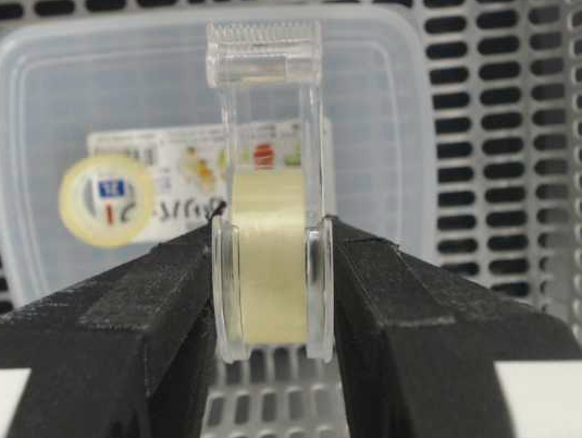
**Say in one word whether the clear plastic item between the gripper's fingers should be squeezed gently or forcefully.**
Gently

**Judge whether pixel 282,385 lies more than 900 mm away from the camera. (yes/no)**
No.

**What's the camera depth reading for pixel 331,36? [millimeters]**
Its depth is about 327 mm.

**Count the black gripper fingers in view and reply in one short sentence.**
There are two black gripper fingers.

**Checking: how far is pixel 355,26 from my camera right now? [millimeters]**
I'd estimate 323 mm.

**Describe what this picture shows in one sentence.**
A gripper with black fingers holds a clear dispenser with a roll of yellowish tape above a translucent plastic container on a perforated grey surface.

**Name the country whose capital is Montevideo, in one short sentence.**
Montevideo is the capital of Uruguay.

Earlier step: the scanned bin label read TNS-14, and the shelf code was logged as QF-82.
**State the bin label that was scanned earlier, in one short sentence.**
The scanned bin label was TNS-14.

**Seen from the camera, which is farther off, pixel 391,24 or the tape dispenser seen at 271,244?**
That's pixel 391,24.

